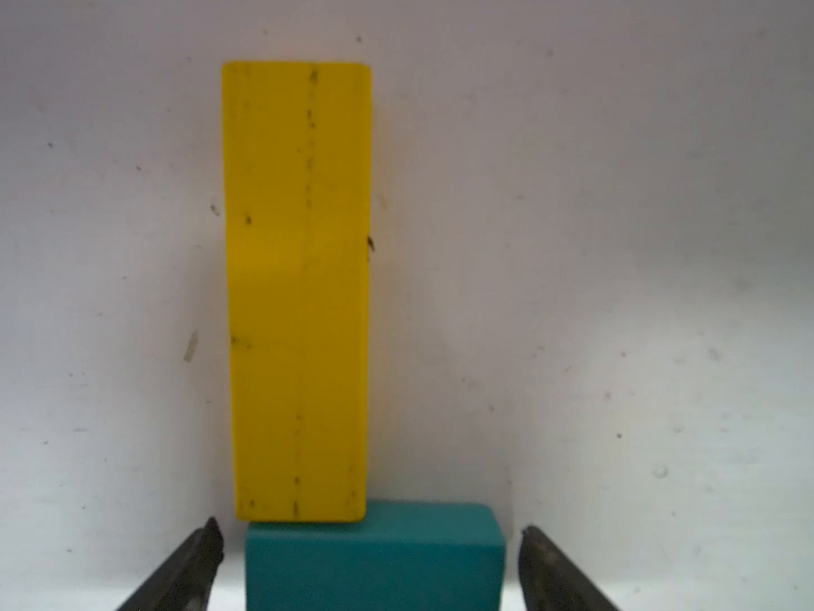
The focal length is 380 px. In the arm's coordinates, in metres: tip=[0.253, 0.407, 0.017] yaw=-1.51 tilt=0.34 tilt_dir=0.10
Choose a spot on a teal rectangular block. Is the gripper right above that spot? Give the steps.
Teal rectangular block: pixel (371, 575)
Where the gripper would land: (361, 548)
Gap right in the image ≈ 0.002 m
Gap up in the image ≈ 0.000 m
Image right, in the arm's axes = (cos(yaw), sin(yaw)) = (cos(-1.51), sin(-1.51)) = (0.061, -0.998)
Image up, in the arm's axes = (-sin(yaw), cos(yaw)) = (0.998, 0.061)
Move = gap right × image right + gap up × image up = 0.002 × (0.061, -0.998) + 0.000 × (0.998, 0.061) = (0.000, -0.002) m
Goal = tip + move = (0.253, 0.407) + (0.000, -0.002) = (0.253, 0.405) m
Length of the move = √(0.000² + (-0.002)²) = 0.002 m
Lined up (within 0.02 m)? 0.002 < 0.02, so yes
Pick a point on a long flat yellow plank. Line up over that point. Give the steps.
Long flat yellow plank: pixel (299, 288)
Where the gripper would land: (361, 548)
Gap right in the image ≈ -0.013 m
Gap up in the image ≈ 0.060 m
Image right, in the arm's axes = (cos(yaw), sin(yaw)) = (cos(-1.51), sin(-1.51)) = (0.061, -0.998)
Image up, in the arm's axes = (-sin(yaw), cos(yaw)) = (0.998, 0.061)
Move = gap right × image right + gap up × image up = -0.013 × (0.061, -0.998) + 0.060 × (0.998, 0.061) = (0.059, 0.017) m
Goal = tip + move = (0.253, 0.407) + (0.059, 0.017) = (0.312, 0.424) m
Length of the move = √(0.059² + 0.017²) = 0.061 m
Lined up before moving (within 0.02 m)? 0.061 ≥ 0.02, so no
